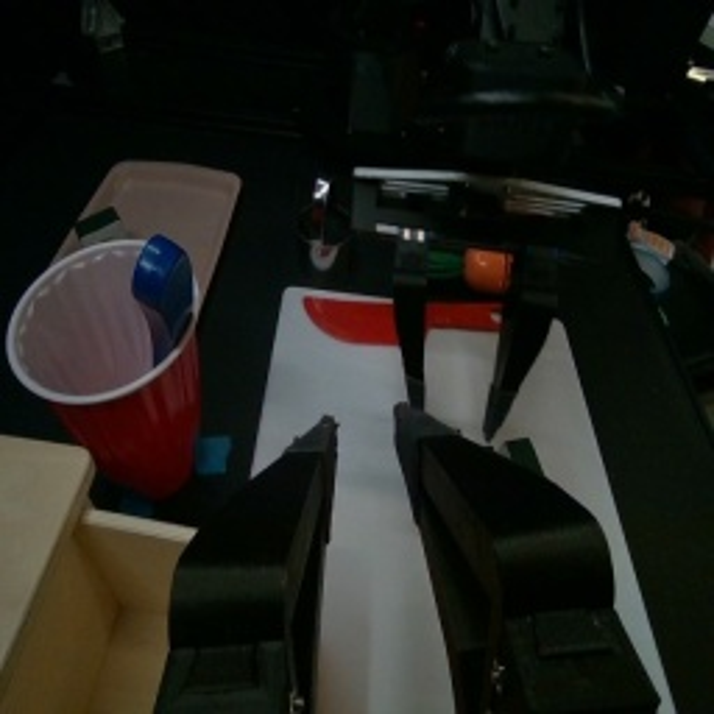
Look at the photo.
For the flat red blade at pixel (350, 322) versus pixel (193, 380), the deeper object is the flat red blade at pixel (350, 322).
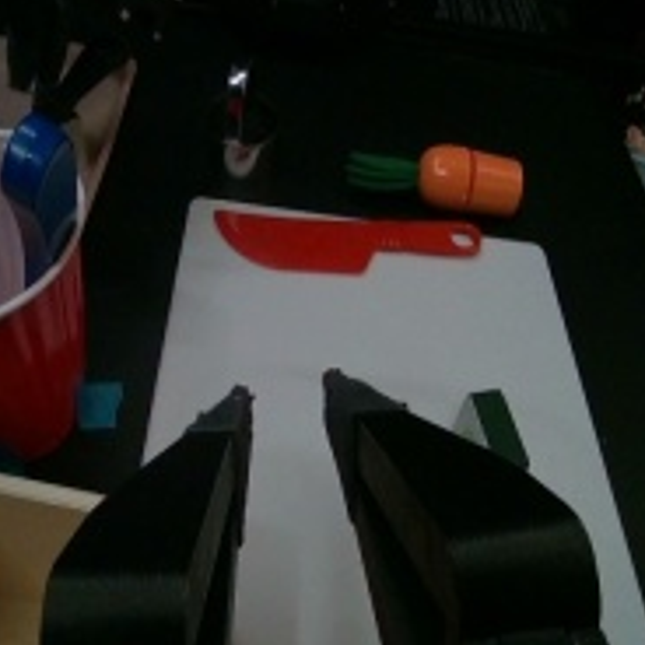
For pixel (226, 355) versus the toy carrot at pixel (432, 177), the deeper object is the toy carrot at pixel (432, 177).
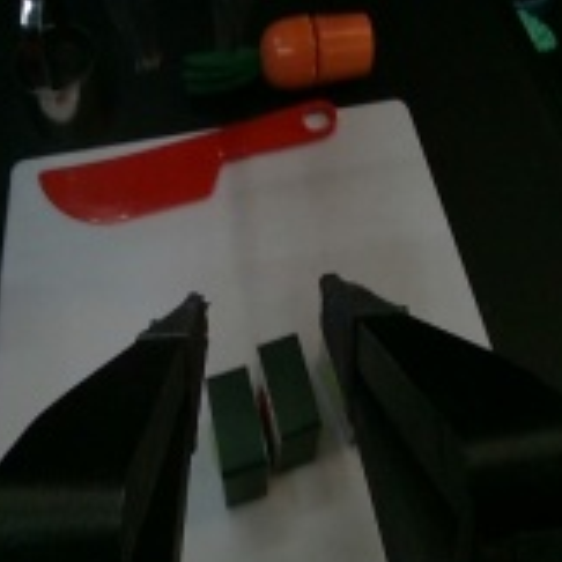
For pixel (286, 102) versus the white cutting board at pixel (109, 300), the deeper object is pixel (286, 102).
